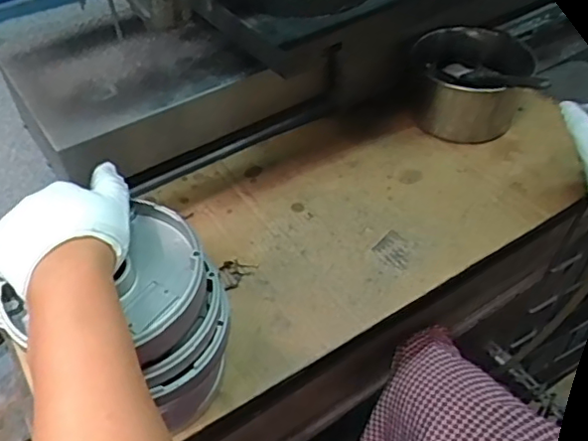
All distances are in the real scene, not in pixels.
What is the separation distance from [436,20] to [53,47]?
1.621 feet

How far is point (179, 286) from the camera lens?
16.96 inches

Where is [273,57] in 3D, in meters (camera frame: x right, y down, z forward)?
(-0.021, -0.168, 0.617)

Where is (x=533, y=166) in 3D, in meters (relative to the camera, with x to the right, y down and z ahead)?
(0.296, -0.067, 0.740)

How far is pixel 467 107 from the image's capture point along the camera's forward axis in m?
0.729

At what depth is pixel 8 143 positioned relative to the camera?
3.303 feet

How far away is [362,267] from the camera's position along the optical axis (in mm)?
630

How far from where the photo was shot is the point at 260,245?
2.125 feet

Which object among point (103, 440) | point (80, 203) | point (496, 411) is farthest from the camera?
point (496, 411)

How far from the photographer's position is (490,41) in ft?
2.661

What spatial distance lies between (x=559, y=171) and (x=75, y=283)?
0.595 m

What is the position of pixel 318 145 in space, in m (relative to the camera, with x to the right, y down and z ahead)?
(0.031, -0.097, 0.773)

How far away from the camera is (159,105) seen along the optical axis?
66.4 cm

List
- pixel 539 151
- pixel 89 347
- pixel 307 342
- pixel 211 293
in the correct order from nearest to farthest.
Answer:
pixel 89 347, pixel 211 293, pixel 307 342, pixel 539 151

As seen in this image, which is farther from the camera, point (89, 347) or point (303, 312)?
point (303, 312)

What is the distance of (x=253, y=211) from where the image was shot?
684mm

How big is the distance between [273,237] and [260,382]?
0.174m

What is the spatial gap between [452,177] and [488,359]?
0.357 m

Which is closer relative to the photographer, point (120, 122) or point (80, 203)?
point (80, 203)

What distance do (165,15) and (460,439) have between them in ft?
1.636

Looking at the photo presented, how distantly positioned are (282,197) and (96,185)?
0.279 meters

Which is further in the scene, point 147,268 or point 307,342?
point 307,342

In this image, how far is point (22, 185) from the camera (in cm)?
93.9
